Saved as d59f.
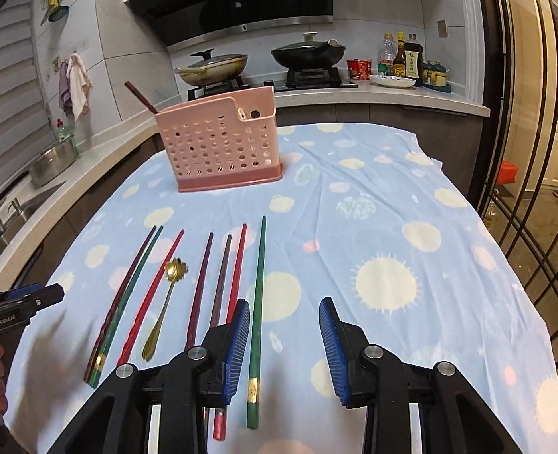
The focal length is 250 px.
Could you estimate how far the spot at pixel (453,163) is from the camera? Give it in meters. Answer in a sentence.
The range from the camera to the spot at pixel (453,163) is 0.819 m.
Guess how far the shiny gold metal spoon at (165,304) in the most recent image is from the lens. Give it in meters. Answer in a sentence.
Looking through the camera, the shiny gold metal spoon at (165,304) in the most recent image is about 0.226 m away.
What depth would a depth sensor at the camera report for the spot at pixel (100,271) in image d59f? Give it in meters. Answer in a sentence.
From the lens, the spot at pixel (100,271) in image d59f is about 0.278 m away.
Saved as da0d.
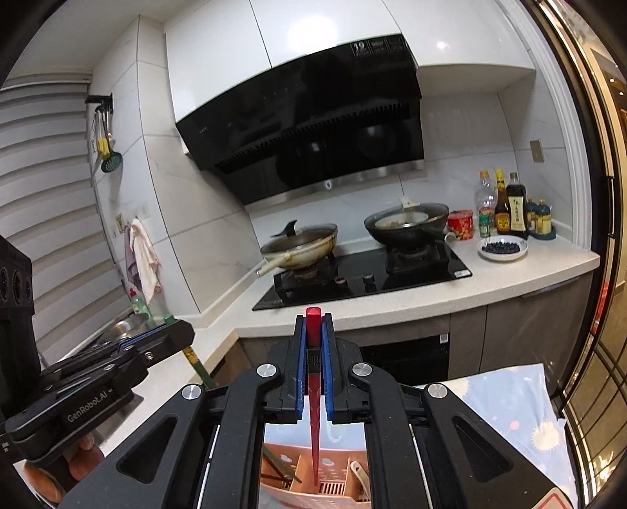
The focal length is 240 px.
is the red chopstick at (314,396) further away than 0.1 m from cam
Yes
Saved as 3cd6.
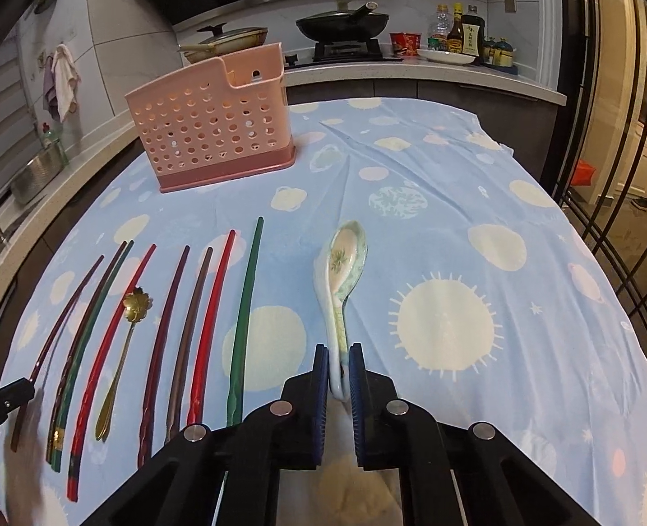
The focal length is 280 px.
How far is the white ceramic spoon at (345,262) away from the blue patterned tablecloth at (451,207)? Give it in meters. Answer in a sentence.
The white ceramic spoon at (345,262) and the blue patterned tablecloth at (451,207) are 0.117 m apart.
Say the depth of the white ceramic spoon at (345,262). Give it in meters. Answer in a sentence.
The z-distance from the camera to the white ceramic spoon at (345,262) is 0.177 m.
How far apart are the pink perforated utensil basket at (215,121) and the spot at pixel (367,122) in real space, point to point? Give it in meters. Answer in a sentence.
The Euclidean distance from the pink perforated utensil basket at (215,121) to the spot at pixel (367,122) measures 0.231 m.
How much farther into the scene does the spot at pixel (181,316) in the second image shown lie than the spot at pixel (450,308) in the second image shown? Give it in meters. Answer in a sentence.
Relative to the camera, the spot at pixel (181,316) in the second image shown is deeper than the spot at pixel (450,308) in the second image shown by 0.270 m.
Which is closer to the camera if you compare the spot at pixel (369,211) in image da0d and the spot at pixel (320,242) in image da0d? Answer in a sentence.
Comparing the spot at pixel (369,211) in image da0d with the spot at pixel (320,242) in image da0d, the nearer to the camera is the spot at pixel (320,242) in image da0d.
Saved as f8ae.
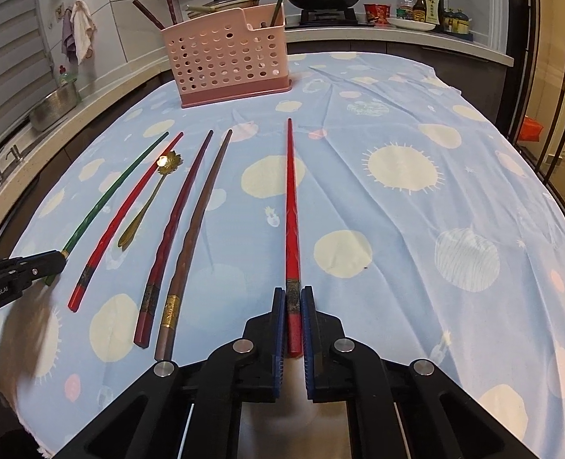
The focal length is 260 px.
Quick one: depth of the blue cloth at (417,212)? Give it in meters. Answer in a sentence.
In this image, the depth of the blue cloth at (417,212) is roughly 0.156 m.
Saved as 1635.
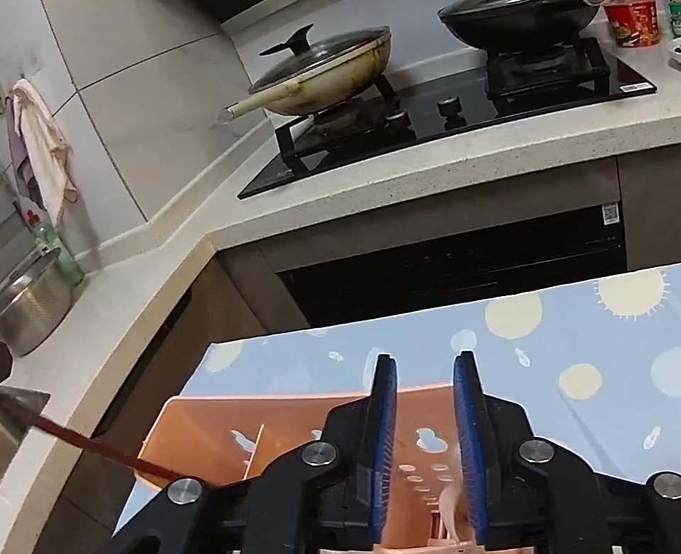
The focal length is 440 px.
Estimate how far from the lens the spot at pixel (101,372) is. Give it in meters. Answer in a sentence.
From the viewpoint of this photo, the spot at pixel (101,372) is 0.532 m away.
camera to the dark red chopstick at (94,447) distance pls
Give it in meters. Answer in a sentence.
In camera coordinates, the dark red chopstick at (94,447) has a depth of 0.195 m.
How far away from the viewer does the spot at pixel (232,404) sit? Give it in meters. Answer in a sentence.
The range from the camera to the spot at pixel (232,404) is 0.232 m.
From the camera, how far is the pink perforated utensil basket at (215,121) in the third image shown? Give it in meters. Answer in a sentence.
The estimated depth of the pink perforated utensil basket at (215,121) in the third image shown from the camera is 0.260 m.
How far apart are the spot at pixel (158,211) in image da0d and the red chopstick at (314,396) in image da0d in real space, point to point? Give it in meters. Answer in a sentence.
Taking depth into account, the spot at pixel (158,211) in image da0d and the red chopstick at (314,396) in image da0d are 0.828 m apart.
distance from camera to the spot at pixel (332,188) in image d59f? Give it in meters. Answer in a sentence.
The depth at the spot at pixel (332,188) in image d59f is 0.350 m.
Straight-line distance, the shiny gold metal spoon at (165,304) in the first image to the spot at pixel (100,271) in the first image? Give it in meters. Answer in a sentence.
The real-world distance between the shiny gold metal spoon at (165,304) in the first image and the spot at pixel (100,271) in the first image is approximately 0.145 m.
